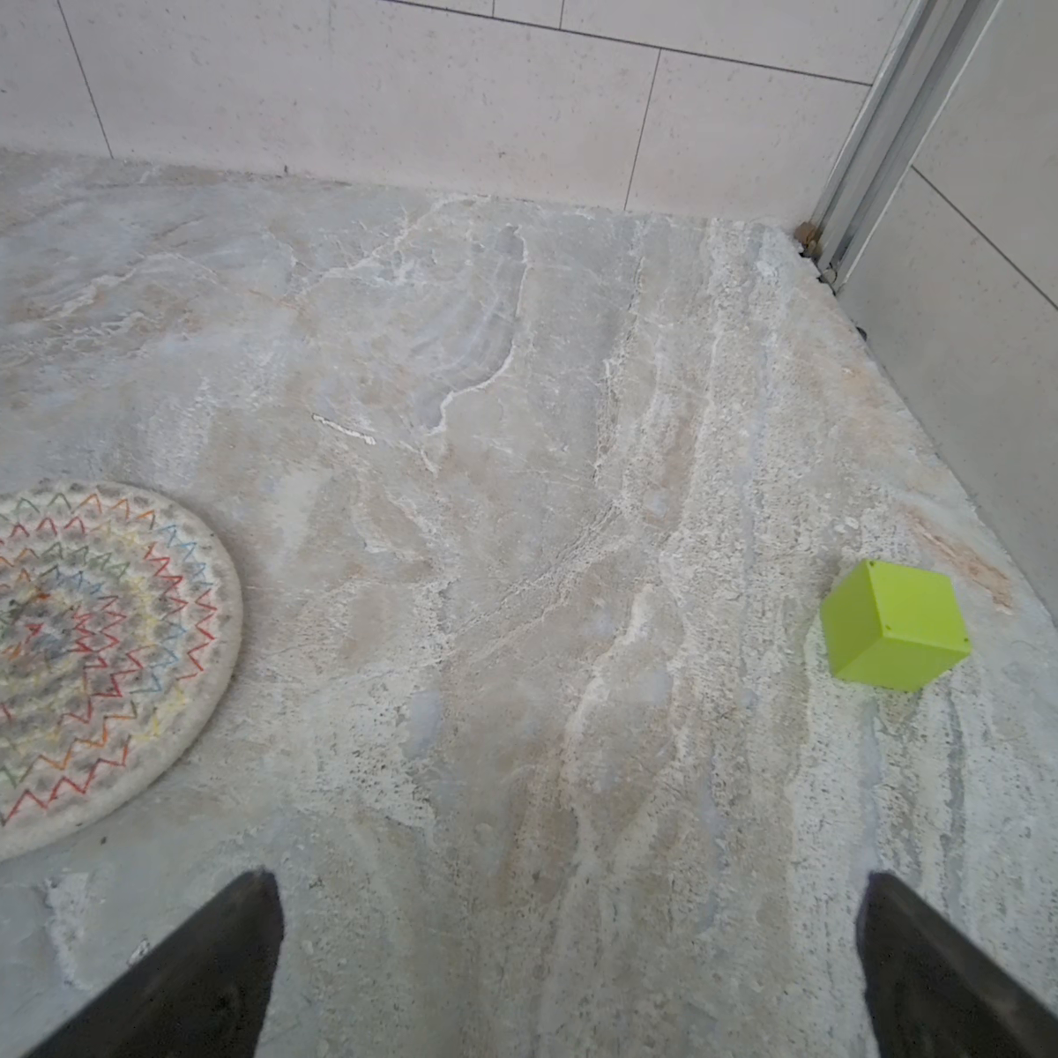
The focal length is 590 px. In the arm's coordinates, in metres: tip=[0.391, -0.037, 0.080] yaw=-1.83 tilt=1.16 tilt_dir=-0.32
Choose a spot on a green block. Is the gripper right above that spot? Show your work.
Green block: pixel (892, 619)
Spot straight below the gripper: (518, 965)
Offset right in the image ≈ 0.112 m
Offset up in the image ≈ 0.088 m
Image right, in the arm's axes = (cos(yaw), sin(yaw)) = (cos(-1.83), sin(-1.83)) = (-0.256, -0.967)
Image up, in the arm's axes = (-sin(yaw), cos(yaw)) = (0.967, -0.256)
Move = offset right × image right + offset up × image up = 0.112 × (-0.256, -0.967) + 0.088 × (0.967, -0.256) = (0.056, -0.131) m
Goal = tip + move = (0.391, -0.037) + (0.056, -0.131) = (0.447, -0.168) m
Length of the move = √(0.056² + (-0.131)²) = 0.142 m
Lined up (within 0.02 m)? 0.142 ≥ 0.02, so no
